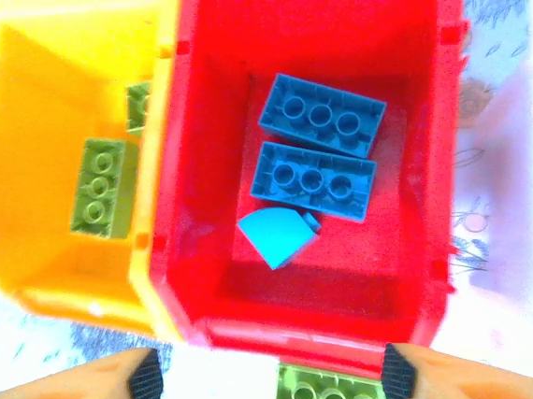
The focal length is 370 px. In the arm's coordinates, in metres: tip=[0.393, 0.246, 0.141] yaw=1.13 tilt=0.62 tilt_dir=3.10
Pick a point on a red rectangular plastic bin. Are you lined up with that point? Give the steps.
Red rectangular plastic bin: pixel (293, 329)
Spot straight below the gripper: (320, 316)
Error right in the image ≈ -0.012 m
Error up in the image ≈ -0.006 m
Image right, in the arm's axes = (cos(yaw), sin(yaw)) = (cos(1.13), sin(1.13)) = (0.427, 0.904)
Image up, in the arm's axes = (-sin(yaw), cos(yaw)) = (-0.904, 0.427)
Move = error right × image right + error up × image up = -0.012 × (0.427, 0.904) + (-0.006) × (-0.904, 0.427) = (0.000, -0.013) m
Goal = tip + move = (0.393, 0.246) + (0.000, -0.013) = (0.393, 0.233) m
Distance to move = √(0.000² + (-0.013)²) = 0.013 m
Lined up (within 0.02 m)? 0.013 < 0.02, so yes
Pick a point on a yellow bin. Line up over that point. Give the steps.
Yellow bin: pixel (21, 186)
Spot straight below the gripper: (320, 316)
Error right in the image ≈ -0.174 m
Error up in the image ≈ 0.075 m
Image right, in the arm's axes = (cos(yaw), sin(yaw)) = (cos(1.13), sin(1.13)) = (0.427, 0.904)
Image up, in the arm's axes = (-sin(yaw), cos(yaw)) = (-0.904, 0.427)
Move = error right × image right + error up × image up = -0.174 × (0.427, 0.904) + 0.075 × (-0.904, 0.427) = (-0.142, -0.125) m
Goal = tip + move = (0.393, 0.246) + (-0.142, -0.125) = (0.251, 0.121) m
Distance to move = √((-0.142)² + (-0.125)²) = 0.189 m
Lined up before moving (within 0.02 m)? 0.189 ≥ 0.02, so no
